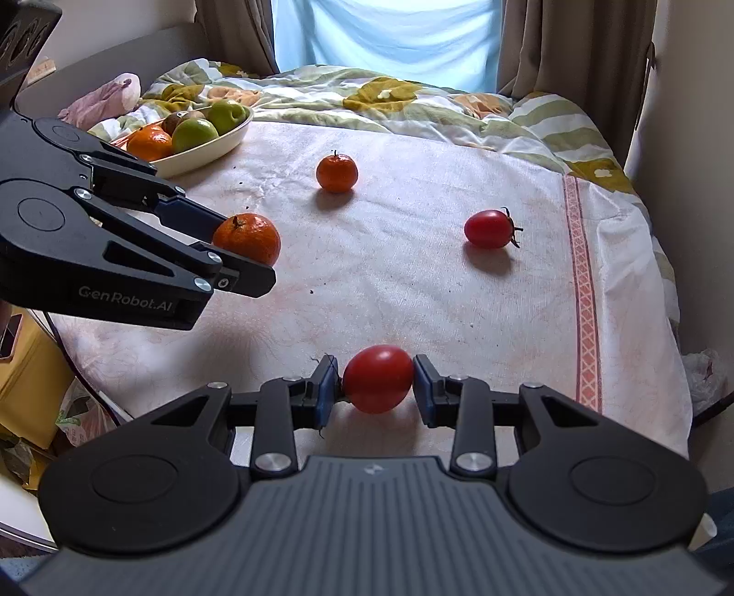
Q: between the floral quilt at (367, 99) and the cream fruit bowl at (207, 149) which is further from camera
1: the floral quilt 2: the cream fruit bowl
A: 1: the floral quilt
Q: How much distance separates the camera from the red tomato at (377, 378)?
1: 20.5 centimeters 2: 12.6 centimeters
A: 2: 12.6 centimeters
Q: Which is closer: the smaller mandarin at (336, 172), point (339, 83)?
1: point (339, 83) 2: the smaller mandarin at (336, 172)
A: 2: the smaller mandarin at (336, 172)
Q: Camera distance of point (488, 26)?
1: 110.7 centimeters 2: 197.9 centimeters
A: 1: 110.7 centimeters
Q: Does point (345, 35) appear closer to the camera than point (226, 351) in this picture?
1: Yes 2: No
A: 2: No
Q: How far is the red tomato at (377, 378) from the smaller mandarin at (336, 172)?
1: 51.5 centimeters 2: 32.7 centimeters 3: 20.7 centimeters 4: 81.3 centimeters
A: 3: 20.7 centimeters
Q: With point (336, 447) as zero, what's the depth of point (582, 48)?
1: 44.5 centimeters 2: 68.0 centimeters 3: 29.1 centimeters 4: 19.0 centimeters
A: 2: 68.0 centimeters
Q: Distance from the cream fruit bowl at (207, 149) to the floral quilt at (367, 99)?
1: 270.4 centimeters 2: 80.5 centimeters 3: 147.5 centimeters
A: 2: 80.5 centimeters
